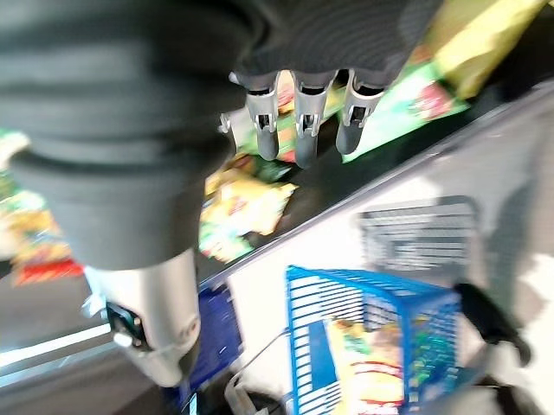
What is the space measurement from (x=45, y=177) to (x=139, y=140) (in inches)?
1.18

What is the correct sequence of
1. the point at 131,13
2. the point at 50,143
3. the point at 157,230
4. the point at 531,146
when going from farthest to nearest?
the point at 531,146 > the point at 157,230 > the point at 50,143 > the point at 131,13

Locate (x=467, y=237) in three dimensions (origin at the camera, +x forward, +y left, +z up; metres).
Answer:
(0.666, -0.493, -0.040)

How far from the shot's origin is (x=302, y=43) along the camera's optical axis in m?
0.078

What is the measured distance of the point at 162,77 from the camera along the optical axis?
0.059 m

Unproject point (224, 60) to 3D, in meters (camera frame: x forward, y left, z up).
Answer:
(0.067, 0.010, 0.039)

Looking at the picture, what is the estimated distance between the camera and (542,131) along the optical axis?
523 mm

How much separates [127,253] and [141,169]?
4.3 cm

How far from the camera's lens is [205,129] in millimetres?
79

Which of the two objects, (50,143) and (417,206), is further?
(417,206)

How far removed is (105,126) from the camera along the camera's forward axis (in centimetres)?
6.4

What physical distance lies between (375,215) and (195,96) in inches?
30.61

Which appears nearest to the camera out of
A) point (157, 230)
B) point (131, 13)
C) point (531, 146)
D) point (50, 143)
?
point (131, 13)

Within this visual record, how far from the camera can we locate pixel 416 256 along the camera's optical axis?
74.7 cm

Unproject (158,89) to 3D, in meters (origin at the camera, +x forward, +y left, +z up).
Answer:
(0.060, 0.023, 0.029)

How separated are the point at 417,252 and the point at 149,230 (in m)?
0.795

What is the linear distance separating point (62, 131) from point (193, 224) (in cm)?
6.1

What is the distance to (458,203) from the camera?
0.662 metres

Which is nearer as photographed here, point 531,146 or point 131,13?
point 131,13

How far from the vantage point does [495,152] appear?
589 millimetres

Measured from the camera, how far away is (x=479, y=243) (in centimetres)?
65.5

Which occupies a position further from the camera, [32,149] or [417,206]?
[417,206]
